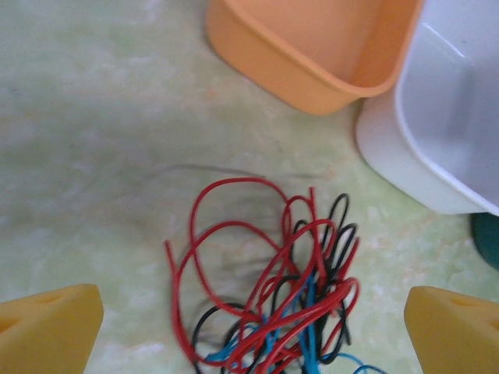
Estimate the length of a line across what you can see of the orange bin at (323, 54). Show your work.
Actual size: about 14.4 cm
Edge pixels: (222, 57), (404, 57)
Apparent size = 404 - 222 = 182 px
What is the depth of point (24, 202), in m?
0.18
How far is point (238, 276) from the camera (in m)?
0.22
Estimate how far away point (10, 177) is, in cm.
18.5
